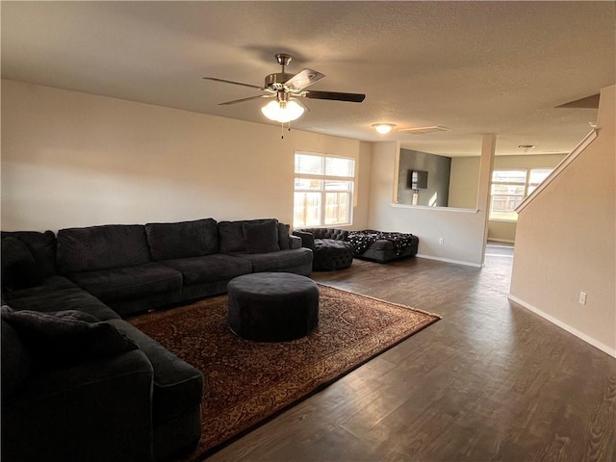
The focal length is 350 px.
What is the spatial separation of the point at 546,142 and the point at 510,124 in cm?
249

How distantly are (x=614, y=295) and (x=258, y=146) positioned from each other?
4864 mm

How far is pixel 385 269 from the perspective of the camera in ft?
20.0

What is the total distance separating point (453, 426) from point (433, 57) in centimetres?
254

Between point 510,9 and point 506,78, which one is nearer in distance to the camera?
point 510,9

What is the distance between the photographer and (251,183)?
5.80m

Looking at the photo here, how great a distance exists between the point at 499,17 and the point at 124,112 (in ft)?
13.3

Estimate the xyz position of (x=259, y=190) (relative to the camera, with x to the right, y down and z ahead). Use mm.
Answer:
(-816, -686, 5922)

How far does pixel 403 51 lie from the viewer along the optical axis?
2564mm

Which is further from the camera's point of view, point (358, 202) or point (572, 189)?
point (358, 202)

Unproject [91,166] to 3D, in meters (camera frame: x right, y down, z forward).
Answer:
(-2.54, -0.75, 4.16)

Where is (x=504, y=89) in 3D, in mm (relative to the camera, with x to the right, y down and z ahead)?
(1914, -1380, 3432)

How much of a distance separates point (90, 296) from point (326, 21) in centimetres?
283

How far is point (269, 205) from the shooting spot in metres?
6.12

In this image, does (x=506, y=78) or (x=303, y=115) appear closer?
(x=506, y=78)

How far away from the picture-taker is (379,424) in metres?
2.12

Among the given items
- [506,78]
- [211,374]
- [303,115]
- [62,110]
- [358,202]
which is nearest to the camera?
[211,374]

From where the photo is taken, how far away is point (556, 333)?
11.6ft

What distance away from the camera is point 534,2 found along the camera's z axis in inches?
72.5

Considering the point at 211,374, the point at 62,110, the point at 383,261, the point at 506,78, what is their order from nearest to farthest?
the point at 211,374 < the point at 506,78 < the point at 62,110 < the point at 383,261

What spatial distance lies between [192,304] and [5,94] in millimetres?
2867

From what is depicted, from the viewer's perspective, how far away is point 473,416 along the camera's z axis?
222 cm

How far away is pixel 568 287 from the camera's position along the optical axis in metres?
3.65
